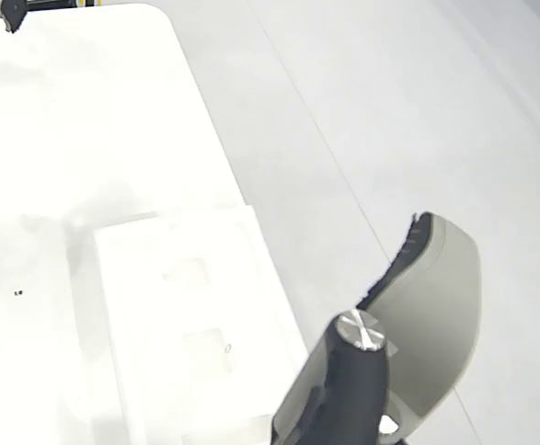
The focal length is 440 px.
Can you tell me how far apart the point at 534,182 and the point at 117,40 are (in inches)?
62.56

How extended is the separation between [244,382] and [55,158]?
359 millimetres

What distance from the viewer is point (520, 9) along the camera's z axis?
2.299 meters

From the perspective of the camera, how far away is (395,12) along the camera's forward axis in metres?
1.958

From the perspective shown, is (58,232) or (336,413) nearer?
(336,413)

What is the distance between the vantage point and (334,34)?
1767mm

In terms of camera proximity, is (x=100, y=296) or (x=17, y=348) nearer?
(x=17, y=348)

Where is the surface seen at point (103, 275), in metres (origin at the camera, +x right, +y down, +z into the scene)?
(-0.179, 0.059, 0.455)

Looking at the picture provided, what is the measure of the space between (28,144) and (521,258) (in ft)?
4.968

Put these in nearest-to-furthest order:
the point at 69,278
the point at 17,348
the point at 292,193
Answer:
the point at 17,348, the point at 69,278, the point at 292,193

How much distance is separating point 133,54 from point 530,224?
4.810 ft

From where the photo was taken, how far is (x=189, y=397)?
17.53 inches

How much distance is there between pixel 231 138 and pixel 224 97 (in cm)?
16.2

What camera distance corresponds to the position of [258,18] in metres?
1.662

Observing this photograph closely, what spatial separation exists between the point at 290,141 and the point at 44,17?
3.070 ft

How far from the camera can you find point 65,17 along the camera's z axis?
0.630m

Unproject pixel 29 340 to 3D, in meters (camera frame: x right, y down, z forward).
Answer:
(-0.257, 0.132, 0.432)

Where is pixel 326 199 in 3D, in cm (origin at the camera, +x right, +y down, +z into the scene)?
(15.7, -7.2, 140.6)

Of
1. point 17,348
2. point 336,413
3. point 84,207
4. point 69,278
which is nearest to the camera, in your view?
point 336,413

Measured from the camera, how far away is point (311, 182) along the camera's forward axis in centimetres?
141.4

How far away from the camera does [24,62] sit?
0.570 meters

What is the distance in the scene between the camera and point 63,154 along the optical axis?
534 mm
